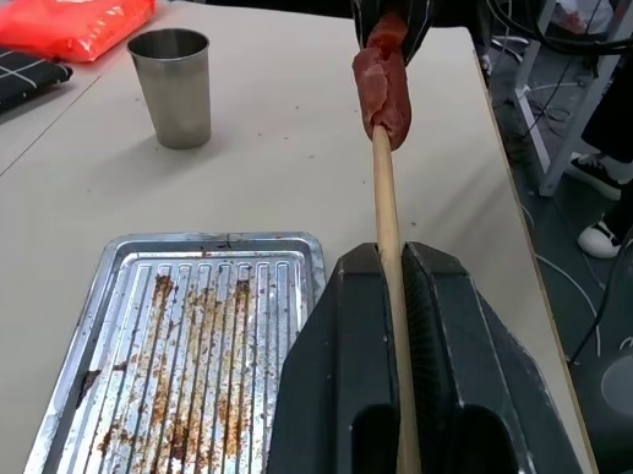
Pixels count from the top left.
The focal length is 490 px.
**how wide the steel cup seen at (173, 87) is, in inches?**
2.0 in or so.

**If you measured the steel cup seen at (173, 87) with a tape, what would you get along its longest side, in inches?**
Maybe 3.9 in.

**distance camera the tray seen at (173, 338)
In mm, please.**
265 mm from the camera.

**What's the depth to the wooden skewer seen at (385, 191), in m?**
It's roughly 0.111 m from the lens.

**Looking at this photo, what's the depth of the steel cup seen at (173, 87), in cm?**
Looks like 38.0 cm.

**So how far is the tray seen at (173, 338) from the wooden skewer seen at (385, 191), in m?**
Straight line: 0.199 m.

